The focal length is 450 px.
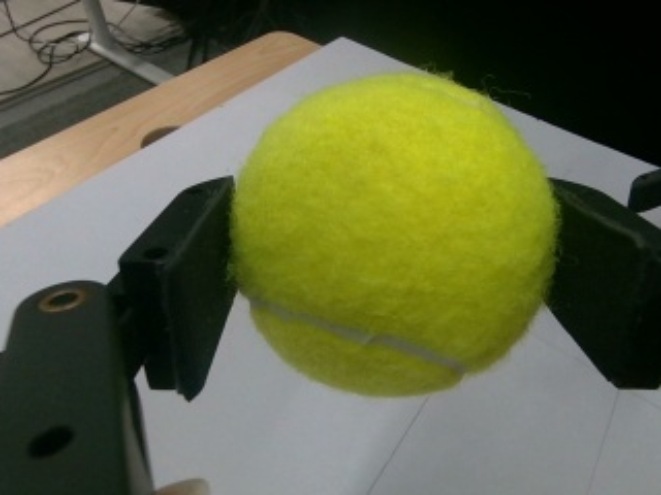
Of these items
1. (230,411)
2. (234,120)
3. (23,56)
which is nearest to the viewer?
(230,411)

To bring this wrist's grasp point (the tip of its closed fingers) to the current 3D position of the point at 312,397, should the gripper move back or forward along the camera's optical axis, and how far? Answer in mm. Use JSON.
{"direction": "forward", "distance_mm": 145}

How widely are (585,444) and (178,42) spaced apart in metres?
2.082

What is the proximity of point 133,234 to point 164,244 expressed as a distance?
0.266m

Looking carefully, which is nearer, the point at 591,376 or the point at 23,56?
the point at 591,376

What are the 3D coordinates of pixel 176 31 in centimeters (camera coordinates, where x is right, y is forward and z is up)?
(-65.9, 196.3, 93.0)

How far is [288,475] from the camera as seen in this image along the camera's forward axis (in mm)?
225

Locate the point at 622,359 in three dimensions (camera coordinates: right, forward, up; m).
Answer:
(0.055, 0.080, -0.021)

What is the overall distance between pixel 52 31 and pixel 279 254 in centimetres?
233.8

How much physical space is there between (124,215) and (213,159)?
0.284ft

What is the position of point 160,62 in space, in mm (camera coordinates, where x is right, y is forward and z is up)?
(-666, 1795, 727)

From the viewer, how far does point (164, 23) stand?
1.999m

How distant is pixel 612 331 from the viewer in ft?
0.267

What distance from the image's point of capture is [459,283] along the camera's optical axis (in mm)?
80

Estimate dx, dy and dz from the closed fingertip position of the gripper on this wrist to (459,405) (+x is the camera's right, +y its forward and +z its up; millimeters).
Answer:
(63, 145, -95)

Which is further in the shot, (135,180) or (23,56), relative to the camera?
(23,56)

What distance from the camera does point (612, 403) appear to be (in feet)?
0.836

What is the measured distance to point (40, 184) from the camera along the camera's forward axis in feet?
1.264

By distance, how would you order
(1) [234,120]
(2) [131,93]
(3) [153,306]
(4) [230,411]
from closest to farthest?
(3) [153,306], (4) [230,411], (1) [234,120], (2) [131,93]

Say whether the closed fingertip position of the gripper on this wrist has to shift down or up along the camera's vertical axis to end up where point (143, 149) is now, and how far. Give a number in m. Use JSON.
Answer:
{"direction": "up", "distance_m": 0.078}

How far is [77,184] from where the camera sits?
1.274ft

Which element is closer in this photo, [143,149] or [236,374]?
[236,374]

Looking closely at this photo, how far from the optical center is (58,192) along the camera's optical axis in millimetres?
381

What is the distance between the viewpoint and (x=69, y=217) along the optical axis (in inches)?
13.08

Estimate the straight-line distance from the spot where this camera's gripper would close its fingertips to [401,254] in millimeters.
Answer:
27

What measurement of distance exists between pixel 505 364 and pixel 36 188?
15.19 inches

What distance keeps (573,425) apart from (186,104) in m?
0.443
